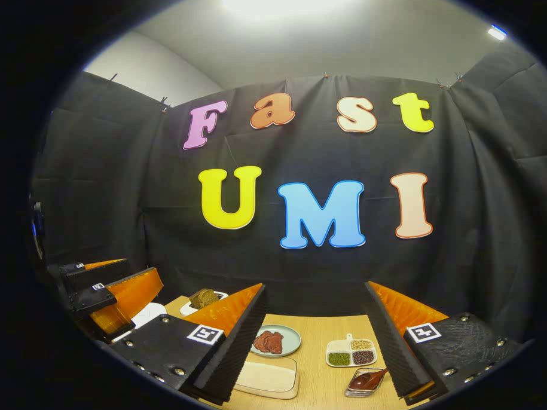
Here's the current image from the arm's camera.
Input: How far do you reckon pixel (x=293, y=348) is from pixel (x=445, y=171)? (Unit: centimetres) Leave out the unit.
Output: 102.5
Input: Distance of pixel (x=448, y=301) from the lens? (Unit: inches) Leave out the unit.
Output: 18.6
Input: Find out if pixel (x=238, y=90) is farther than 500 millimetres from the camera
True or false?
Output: true
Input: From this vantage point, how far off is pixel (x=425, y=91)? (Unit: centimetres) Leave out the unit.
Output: 63.6
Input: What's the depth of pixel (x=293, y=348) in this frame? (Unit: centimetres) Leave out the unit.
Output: 47.3
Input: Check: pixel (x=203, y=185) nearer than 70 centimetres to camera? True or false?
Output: false
